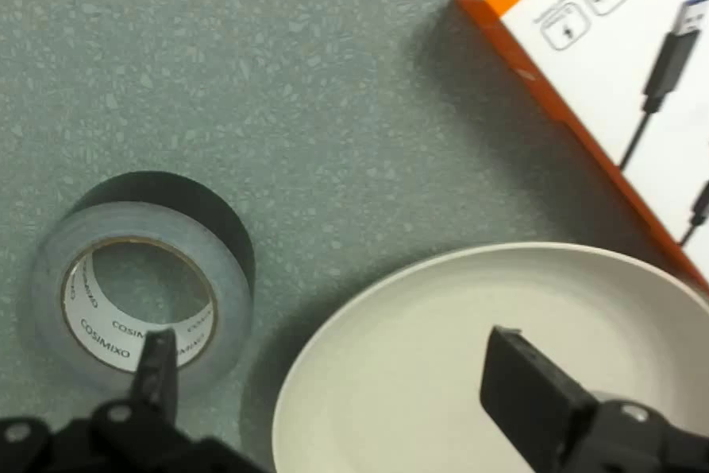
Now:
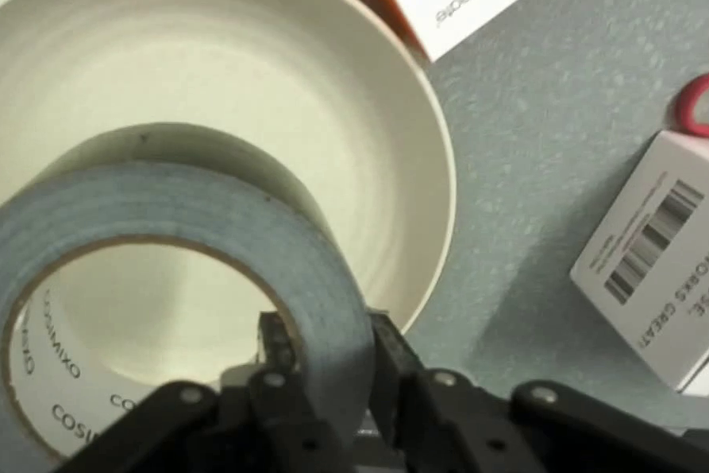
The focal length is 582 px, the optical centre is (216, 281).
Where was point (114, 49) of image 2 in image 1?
[435, 295]
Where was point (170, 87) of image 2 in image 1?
[476, 318]
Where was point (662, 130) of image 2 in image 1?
out of view
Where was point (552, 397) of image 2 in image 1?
on the gripper
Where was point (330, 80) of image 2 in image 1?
[616, 309]
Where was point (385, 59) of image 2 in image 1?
[678, 303]
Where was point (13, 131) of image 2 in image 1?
[348, 354]
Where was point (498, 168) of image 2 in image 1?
out of view
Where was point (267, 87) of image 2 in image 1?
[558, 314]
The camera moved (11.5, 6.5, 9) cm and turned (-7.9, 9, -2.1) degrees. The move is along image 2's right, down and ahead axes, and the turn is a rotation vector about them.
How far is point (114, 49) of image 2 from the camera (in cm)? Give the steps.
Match in image 1: (435, 295)
Lens distortion: small
With the camera's turn undone = (435, 295) rotated by (7.9, -9, 2.1) degrees = (337, 222)
Shift in x = 337 - 114 = 223 px
Pixels from centre = 337 - 216 = 121 px
Depth = (focal length · move right - pixels from centre · move ahead) / shift = (582 · 11.5 - 121 · 9) / 223 = (6693 - 1089) / 223 = 5604 / 223 = 25.1 cm
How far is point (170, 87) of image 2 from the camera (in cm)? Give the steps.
Match in image 1: (476, 318)
Lens distortion: small
With the camera's turn undone = (476, 318) rotated by (7.9, -9, 2.1) degrees = (373, 245)
Shift in x = 373 - 170 = 203 px
Pixels from centre = 373 - 216 = 157 px
Depth = (focal length · move right - pixels from centre · move ahead) / shift = (582 · 11.5 - 157 · 9) / 203 = (6693 - 1413) / 203 = 5280 / 203 = 26.0 cm
